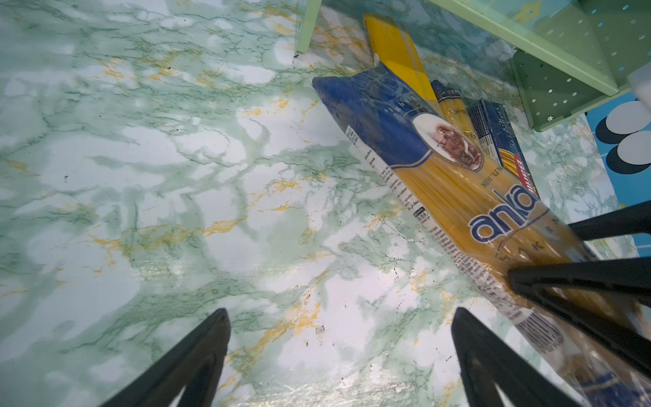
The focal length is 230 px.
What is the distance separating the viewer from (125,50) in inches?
8.42

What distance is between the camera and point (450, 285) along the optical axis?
284 millimetres

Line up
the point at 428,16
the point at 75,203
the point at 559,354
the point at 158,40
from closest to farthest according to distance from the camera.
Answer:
the point at 559,354, the point at 75,203, the point at 158,40, the point at 428,16

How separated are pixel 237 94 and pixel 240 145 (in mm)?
56

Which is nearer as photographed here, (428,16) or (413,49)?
(413,49)

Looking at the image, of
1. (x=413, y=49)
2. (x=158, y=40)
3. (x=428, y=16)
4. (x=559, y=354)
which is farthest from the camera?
(x=428, y=16)

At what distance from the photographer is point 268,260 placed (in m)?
0.212

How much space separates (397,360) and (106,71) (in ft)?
1.229

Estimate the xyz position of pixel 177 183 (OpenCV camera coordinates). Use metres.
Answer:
(-0.144, -0.004, 0.200)

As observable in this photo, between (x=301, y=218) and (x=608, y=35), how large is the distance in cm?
58.4

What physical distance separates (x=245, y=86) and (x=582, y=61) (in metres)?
0.478

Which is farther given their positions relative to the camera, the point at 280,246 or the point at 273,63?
the point at 273,63

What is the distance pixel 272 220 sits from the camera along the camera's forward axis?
0.223 metres

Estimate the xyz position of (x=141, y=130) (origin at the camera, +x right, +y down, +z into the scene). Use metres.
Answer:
(-0.176, -0.048, 0.201)

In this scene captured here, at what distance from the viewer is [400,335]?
0.241 metres

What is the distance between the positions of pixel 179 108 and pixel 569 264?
1.028 feet

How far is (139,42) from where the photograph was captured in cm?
22.1

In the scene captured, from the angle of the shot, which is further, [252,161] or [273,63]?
[273,63]

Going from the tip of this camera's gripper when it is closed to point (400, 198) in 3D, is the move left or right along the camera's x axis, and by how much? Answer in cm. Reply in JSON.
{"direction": "right", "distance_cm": 4.6}

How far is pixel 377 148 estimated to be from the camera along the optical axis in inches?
6.53

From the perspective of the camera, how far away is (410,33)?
403 millimetres

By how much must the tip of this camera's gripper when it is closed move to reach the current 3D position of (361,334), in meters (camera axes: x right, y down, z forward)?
(0.022, 0.084, 0.131)

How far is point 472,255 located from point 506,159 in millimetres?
263

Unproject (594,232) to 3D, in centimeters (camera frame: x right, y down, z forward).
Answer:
(16.1, 2.7, 14.5)

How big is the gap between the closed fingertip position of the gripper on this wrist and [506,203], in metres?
0.123

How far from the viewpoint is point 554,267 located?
4.98 inches

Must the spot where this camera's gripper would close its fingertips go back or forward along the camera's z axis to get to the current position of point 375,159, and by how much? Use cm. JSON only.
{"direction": "forward", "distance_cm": 7.5}
